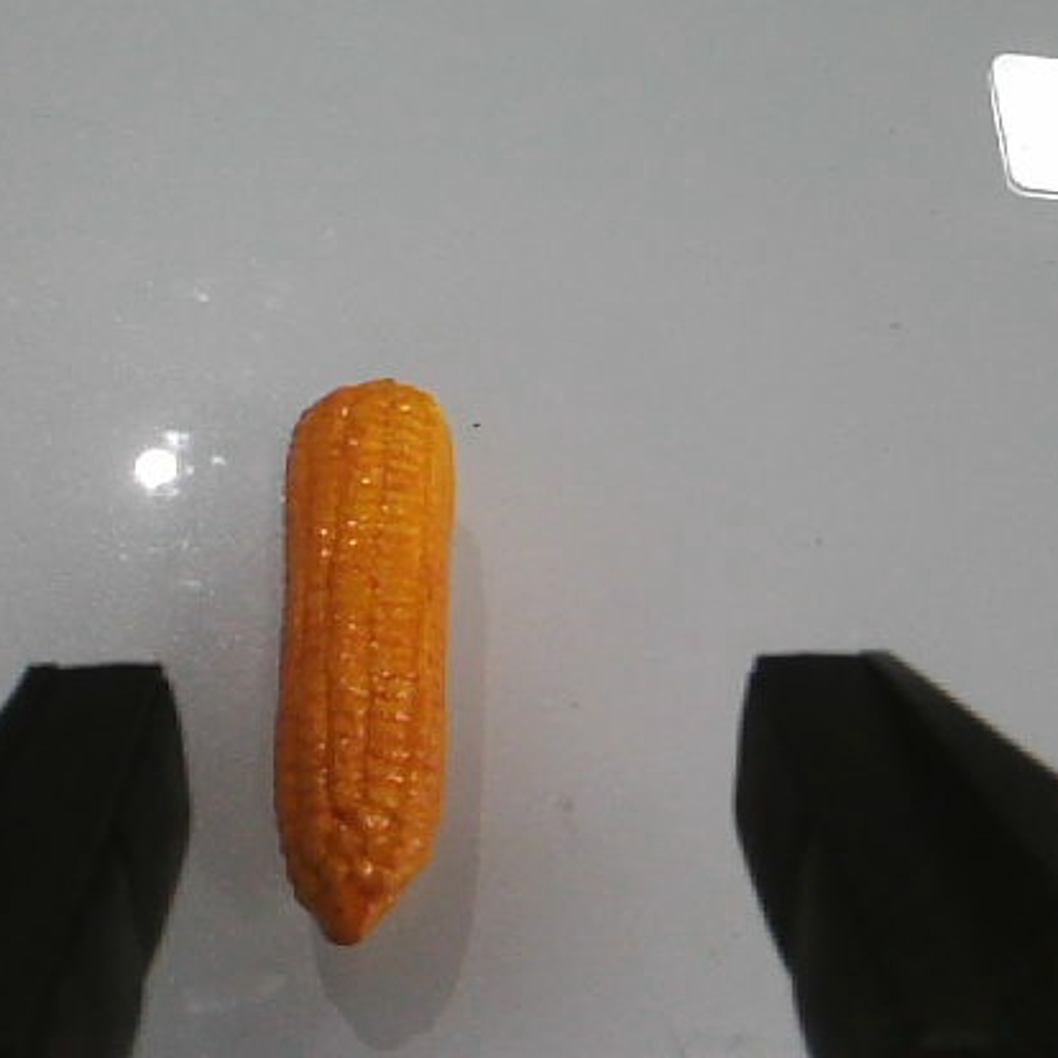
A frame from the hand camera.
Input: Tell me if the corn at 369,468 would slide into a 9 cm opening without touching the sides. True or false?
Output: True
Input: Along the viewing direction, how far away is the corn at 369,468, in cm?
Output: About 30.6 cm
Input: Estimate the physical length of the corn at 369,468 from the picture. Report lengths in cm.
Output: About 13.2 cm
